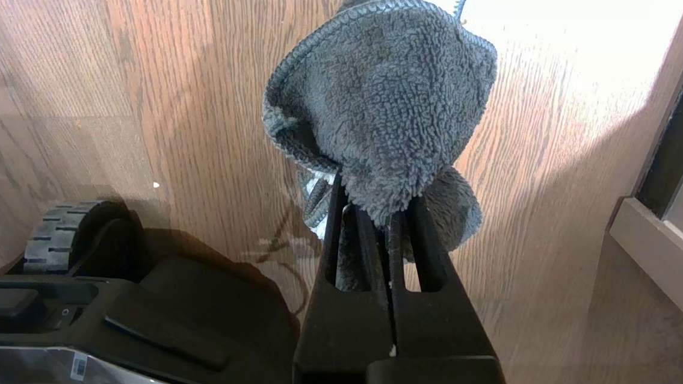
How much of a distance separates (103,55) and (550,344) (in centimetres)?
75.7

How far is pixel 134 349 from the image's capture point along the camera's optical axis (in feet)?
1.072

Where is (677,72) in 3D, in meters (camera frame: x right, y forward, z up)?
(0.362, 0.410, 0.128)

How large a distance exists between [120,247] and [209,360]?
0.745 feet

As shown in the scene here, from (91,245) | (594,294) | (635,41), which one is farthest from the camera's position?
(594,294)

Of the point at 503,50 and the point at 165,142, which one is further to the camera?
the point at 165,142

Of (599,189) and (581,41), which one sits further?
(599,189)

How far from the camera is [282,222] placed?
53.3cm

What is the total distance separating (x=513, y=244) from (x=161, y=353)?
0.446 m

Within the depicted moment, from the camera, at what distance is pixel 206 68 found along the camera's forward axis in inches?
16.85

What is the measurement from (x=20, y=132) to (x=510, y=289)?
68.9 centimetres

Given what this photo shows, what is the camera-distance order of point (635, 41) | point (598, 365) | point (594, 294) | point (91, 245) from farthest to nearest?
point (598, 365)
point (594, 294)
point (91, 245)
point (635, 41)

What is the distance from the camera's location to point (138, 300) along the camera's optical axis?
36.3 cm

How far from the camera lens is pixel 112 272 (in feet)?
1.556

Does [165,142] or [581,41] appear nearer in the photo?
[581,41]

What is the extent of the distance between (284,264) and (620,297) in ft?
1.647

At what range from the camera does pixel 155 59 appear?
1.388 feet

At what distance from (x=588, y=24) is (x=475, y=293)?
1.262 feet

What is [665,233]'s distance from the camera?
1.396ft

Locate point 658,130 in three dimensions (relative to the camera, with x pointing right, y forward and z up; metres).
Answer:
(0.367, 0.443, 0.071)

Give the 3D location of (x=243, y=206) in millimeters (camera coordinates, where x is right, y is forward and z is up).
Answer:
(-132, 521, -17)

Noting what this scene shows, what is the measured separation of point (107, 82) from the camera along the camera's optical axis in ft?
1.434

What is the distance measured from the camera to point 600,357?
649 mm
